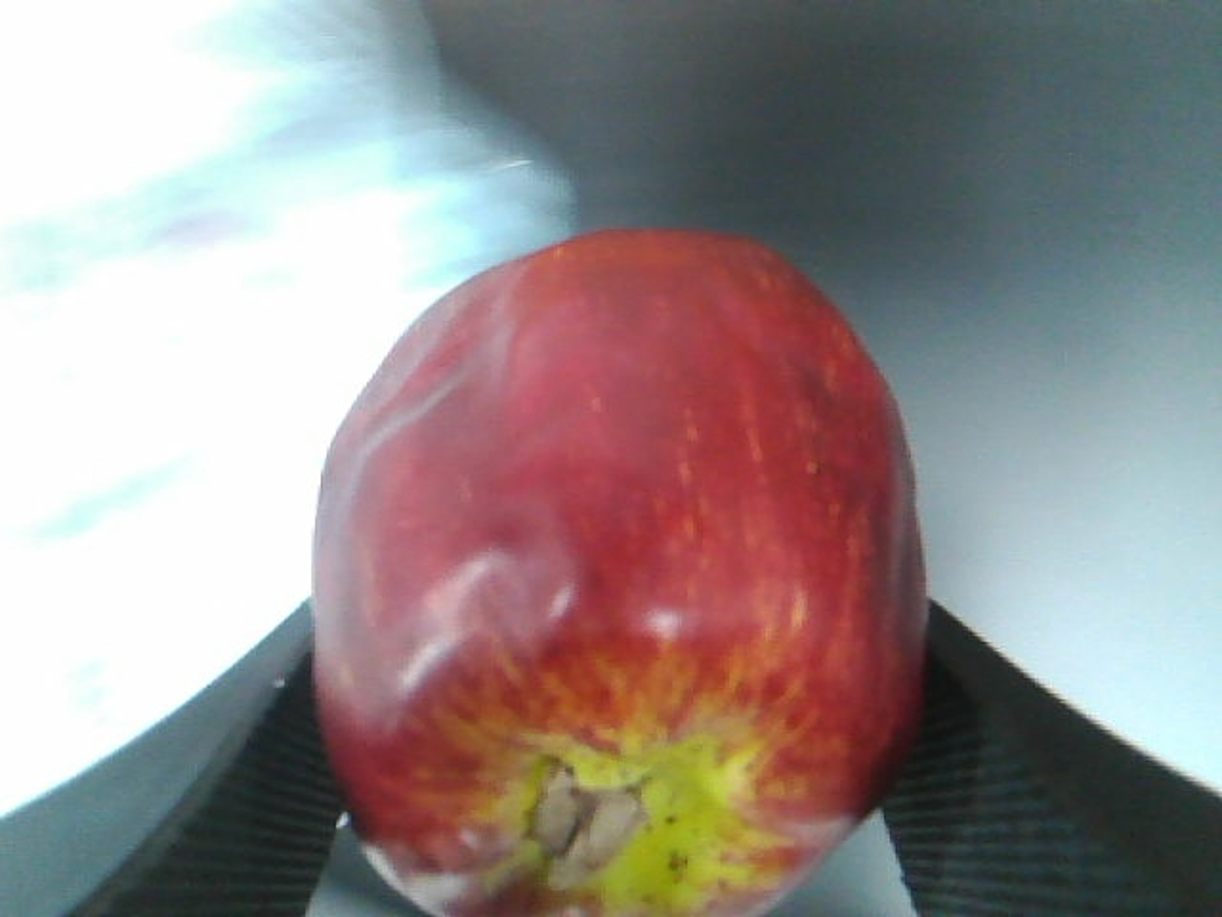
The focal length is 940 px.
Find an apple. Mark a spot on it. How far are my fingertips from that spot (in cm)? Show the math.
Where the fingertips would meet: at (612, 661), depth ≈ 12.0 cm
Apple: at (621, 572), depth ≈ 8.3 cm
Ahead = object depth − fingertip depth = 8.3 − 12.0 = -3.7 cm
Right of the fingertips ≈ 0.1 cm
Down from the fingertips ≈ -1.7 cm
Total distance = √(ahead² + right² + down²) = √((-3.7)² + 0.1² + (-1.7)²) = 4.1 cm
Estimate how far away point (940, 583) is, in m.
0.282
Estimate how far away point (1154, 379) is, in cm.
24.3
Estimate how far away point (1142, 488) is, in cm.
24.5
